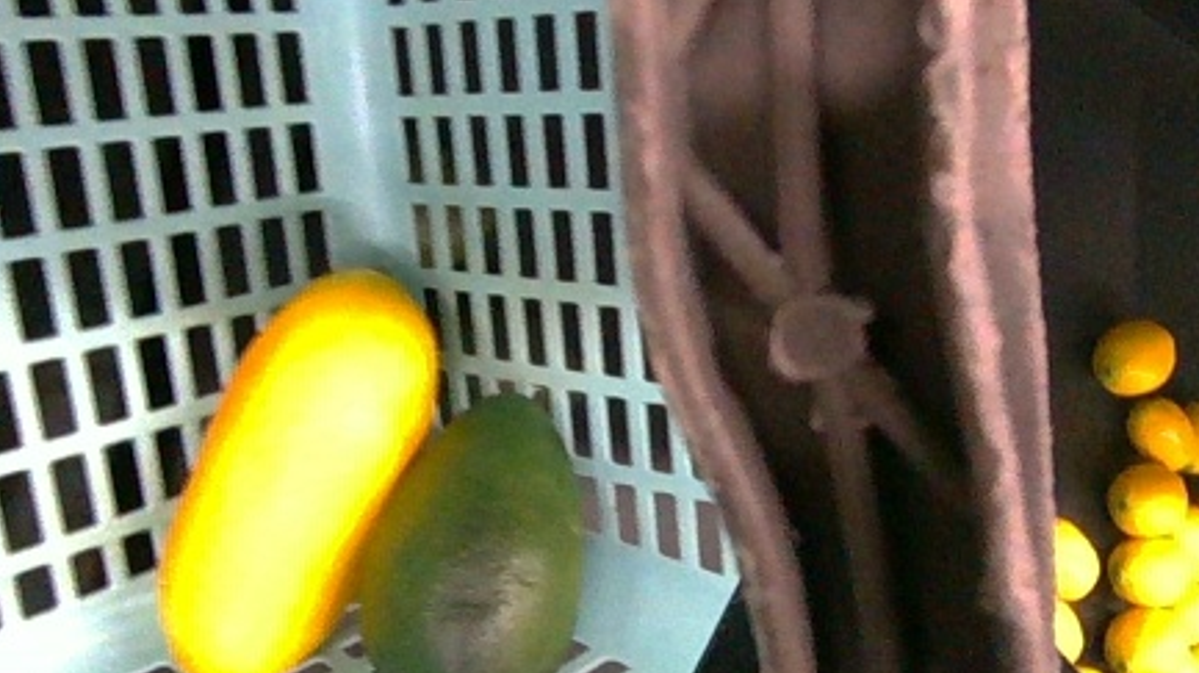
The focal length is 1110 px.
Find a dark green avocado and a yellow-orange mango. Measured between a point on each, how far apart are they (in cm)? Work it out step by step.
Dark green avocado: pixel (477, 558), depth ~ 28.1 cm
Yellow-orange mango: pixel (303, 474), depth ~ 27.7 cm
Difference in the image plane ~ 4.8 cm
Depth difference = 28.1 - 27.7 = 0.4 cm
Total distance = sqrt(difference in the image plane**2 + depth difference**2) = sqrt(4.8**2 + 0.4**2) = 4.8 cm
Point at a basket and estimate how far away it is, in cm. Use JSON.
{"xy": [98, 128], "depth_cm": 28.1}
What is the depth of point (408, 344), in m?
0.295
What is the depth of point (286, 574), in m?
0.280
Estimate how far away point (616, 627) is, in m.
0.314
